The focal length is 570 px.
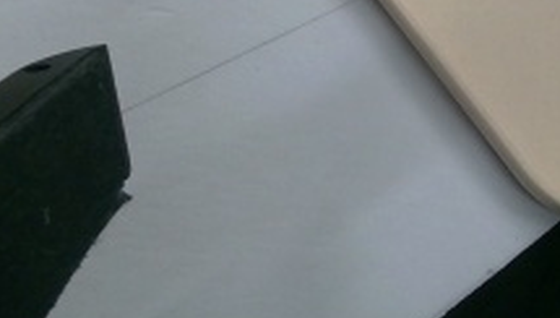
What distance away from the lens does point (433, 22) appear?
203mm

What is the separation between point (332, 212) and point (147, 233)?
0.180 ft

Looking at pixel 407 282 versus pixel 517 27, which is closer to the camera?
pixel 407 282

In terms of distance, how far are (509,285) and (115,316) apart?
0.120 m

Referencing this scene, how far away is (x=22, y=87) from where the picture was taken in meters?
0.079

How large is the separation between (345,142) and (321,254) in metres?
0.038

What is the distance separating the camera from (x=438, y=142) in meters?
0.191

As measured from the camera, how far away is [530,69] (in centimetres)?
20.1

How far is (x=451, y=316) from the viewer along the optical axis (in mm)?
173

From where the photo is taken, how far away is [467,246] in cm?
17.9

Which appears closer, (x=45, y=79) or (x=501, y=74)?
(x=45, y=79)

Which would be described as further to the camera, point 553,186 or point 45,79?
point 553,186

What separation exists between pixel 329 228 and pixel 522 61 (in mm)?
99

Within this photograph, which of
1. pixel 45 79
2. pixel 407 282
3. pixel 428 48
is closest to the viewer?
pixel 45 79

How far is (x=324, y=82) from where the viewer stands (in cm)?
19.3

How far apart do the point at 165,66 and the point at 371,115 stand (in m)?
0.070

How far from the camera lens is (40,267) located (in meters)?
0.077

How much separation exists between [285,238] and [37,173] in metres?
0.106

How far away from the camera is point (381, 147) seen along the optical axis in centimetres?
18.7

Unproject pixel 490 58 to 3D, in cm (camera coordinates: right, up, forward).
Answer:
(7.9, 3.7, 20.0)

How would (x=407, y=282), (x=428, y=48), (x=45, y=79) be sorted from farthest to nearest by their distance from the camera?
(x=428, y=48) → (x=407, y=282) → (x=45, y=79)

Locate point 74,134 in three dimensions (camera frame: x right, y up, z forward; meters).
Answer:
(-0.027, 0.004, 0.081)

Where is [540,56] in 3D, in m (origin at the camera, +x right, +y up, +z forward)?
(0.100, 0.039, 0.203)
